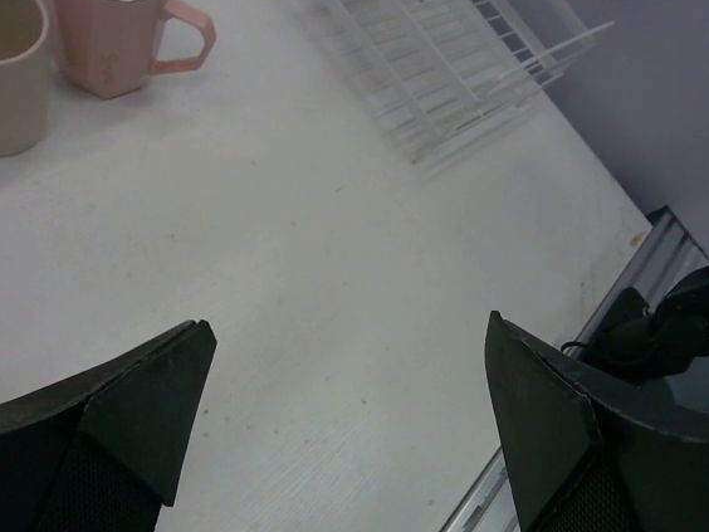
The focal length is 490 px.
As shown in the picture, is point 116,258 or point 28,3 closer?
point 28,3

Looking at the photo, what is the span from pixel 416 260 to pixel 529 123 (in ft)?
0.999

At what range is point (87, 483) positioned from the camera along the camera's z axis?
0.087 meters

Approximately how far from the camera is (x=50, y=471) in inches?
3.03

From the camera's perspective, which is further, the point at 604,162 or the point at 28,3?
the point at 604,162

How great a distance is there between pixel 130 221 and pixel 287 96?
201 mm

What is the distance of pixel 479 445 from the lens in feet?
1.390

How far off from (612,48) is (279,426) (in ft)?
2.110

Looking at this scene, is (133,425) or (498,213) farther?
(498,213)

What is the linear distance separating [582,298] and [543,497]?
508 millimetres

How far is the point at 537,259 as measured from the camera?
548mm

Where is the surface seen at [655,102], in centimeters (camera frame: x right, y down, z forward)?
(40.5, -22.0, 64.4)

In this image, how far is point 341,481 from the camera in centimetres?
36.2

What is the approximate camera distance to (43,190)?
35.3 centimetres

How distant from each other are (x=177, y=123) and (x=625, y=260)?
0.552 m

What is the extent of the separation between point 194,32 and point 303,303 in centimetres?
27.9

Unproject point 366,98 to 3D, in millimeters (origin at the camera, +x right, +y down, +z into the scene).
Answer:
(13, -179, 528)

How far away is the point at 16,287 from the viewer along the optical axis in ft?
1.058

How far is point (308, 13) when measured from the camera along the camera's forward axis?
21.29 inches

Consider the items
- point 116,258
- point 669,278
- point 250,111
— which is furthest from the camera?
point 669,278

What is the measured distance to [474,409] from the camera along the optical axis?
0.436m

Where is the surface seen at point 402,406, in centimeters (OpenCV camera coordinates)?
(4.1, 11.8, 40.7)

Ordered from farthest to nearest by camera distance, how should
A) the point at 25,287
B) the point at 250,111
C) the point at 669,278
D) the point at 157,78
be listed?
the point at 669,278, the point at 250,111, the point at 157,78, the point at 25,287
